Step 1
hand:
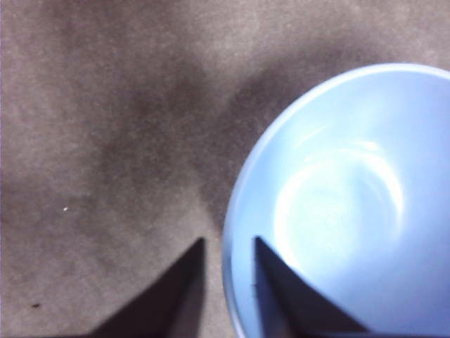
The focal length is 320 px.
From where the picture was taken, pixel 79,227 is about 16 centimeters away.
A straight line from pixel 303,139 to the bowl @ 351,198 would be 4 centimeters long.
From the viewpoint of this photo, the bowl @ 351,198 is 16 centimeters away.
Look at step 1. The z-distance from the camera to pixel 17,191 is 15 centimeters.
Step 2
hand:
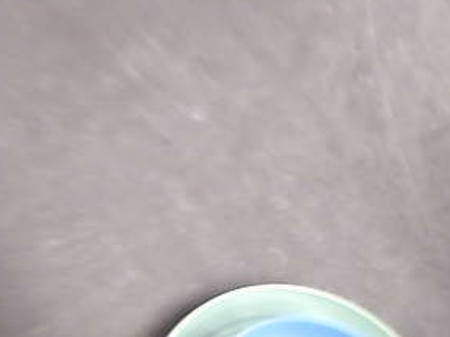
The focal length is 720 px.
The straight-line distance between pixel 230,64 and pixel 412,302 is 25 centimeters.
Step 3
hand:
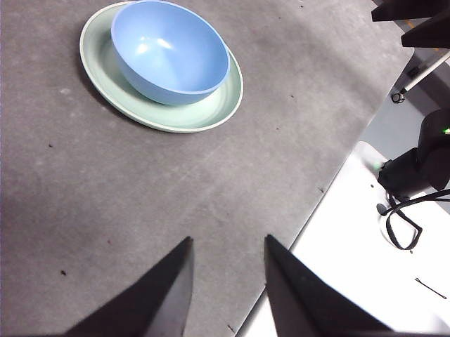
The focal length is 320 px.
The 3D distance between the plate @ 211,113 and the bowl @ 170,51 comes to 10 centimeters.
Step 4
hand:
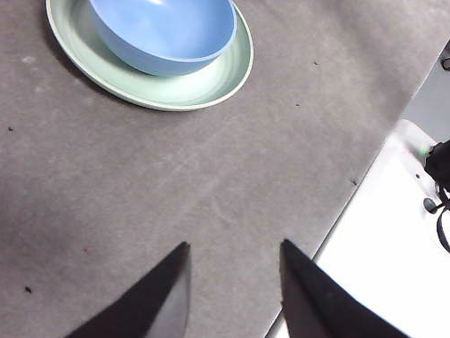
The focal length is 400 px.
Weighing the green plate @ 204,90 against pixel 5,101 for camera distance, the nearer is pixel 5,101.
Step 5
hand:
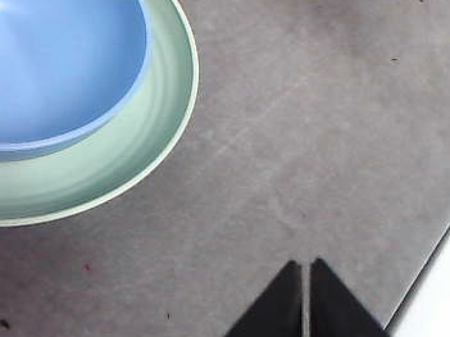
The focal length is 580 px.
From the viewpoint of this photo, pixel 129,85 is 30 centimeters away.
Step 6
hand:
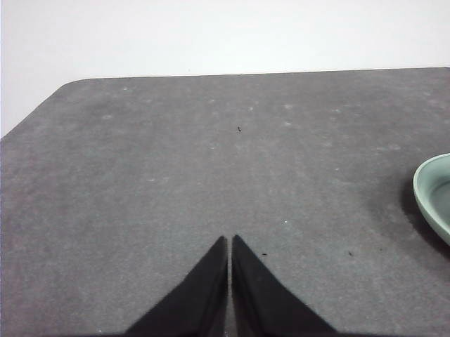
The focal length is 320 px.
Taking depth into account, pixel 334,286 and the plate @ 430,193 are 16 centimeters apart.
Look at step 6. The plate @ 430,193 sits 33 centimeters from the camera.
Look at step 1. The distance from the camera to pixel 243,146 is 17 centimeters.
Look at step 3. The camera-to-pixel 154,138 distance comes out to 36 centimeters.
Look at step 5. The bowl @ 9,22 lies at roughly 32 centimeters from the camera.
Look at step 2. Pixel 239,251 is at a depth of 52 centimeters.
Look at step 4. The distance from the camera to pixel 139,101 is 35 centimeters.
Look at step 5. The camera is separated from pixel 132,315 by 31 centimeters.
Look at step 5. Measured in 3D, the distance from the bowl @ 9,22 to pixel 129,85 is 8 centimeters.
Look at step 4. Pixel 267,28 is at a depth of 49 centimeters.
